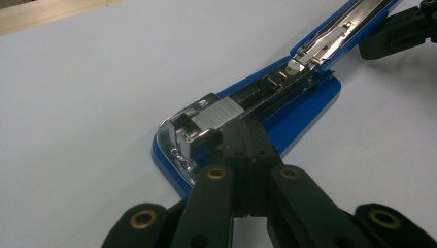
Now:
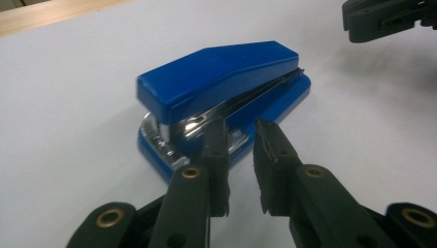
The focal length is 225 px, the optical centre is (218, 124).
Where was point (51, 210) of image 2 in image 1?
[56, 231]
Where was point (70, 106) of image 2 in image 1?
[78, 111]
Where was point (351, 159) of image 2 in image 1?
[391, 174]
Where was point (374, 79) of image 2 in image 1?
[410, 80]
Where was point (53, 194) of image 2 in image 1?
[59, 212]
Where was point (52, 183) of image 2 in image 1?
[58, 199]
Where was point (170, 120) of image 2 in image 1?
moved
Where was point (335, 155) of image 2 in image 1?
[372, 169]
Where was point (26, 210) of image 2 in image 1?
[29, 231]
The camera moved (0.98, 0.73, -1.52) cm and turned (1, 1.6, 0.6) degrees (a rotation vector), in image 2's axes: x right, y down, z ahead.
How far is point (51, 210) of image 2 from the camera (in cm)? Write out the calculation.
In image 1: (56, 231)
Lens distortion: small
Without the rotation = (56, 231) rotated by (-1, -1.6, -0.6) degrees = (46, 240)
Parallax in y = 240 - 210 = 30 px
Pixels from centre = 240 - 124 = 116 px
Depth = (focal length · move down - pixels from centre · move ahead) / parallax = (225 · 0.73 - 116 · (-1.52)) / 30 = (164.25 - (-176.32)) / 30 = 340.57 / 30 = 11.4 cm
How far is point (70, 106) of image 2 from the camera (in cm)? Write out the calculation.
In image 1: (78, 111)
Lens distortion: small
Without the rotation = (78, 111) rotated by (-1, -1.6, -0.6) degrees = (69, 116)
Parallax in y = 116 - 106 = 10 px
Pixels from centre = 116 - 124 = -8 px
Depth = (focal length · move down - pixels from centre · move ahead) / parallax = (225 · 0.73 - (-8) · (-1.52)) / 10 = (164.25 - 12.16) / 10 = 152.09 / 10 = 15.2 cm
